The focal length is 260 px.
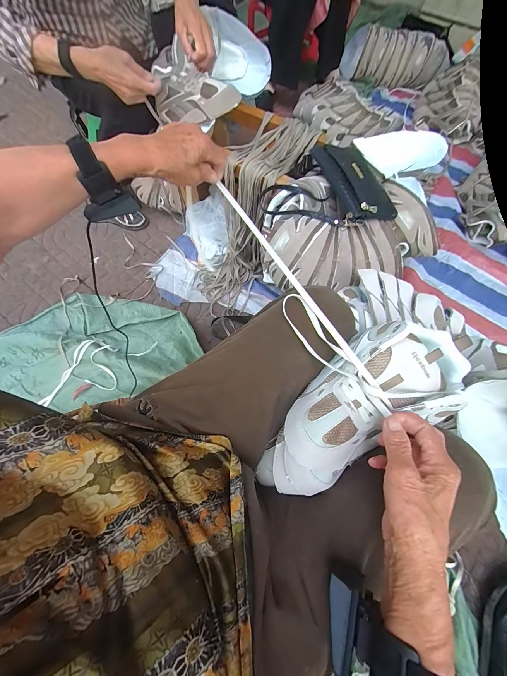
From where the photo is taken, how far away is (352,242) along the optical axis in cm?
56.1

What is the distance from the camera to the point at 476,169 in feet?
3.199

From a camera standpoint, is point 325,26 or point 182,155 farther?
point 325,26

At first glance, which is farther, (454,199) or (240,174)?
(454,199)

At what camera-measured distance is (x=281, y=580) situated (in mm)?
271

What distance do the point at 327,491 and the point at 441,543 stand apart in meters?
0.139

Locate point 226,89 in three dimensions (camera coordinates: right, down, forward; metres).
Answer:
(-0.061, -0.551, 0.585)

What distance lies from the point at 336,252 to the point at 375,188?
6.13 inches

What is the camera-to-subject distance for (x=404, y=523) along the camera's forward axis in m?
0.216

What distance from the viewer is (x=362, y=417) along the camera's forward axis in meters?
0.313

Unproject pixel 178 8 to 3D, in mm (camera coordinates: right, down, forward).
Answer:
(-173, -756, 605)

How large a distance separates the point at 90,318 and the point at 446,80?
1663 millimetres

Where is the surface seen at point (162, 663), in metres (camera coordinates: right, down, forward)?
(-0.058, 0.206, 0.167)

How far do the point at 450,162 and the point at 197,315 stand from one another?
1195 mm

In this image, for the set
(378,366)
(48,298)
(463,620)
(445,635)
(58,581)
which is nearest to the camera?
(58,581)

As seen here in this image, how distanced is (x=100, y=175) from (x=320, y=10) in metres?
1.310

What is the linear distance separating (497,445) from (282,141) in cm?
78.1

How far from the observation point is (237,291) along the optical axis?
878mm

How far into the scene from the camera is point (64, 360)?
78.8cm

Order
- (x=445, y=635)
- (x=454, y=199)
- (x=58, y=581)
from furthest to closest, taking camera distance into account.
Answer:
(x=454, y=199)
(x=445, y=635)
(x=58, y=581)

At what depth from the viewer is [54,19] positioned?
0.664m

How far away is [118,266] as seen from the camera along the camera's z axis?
928mm

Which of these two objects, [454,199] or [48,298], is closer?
[48,298]
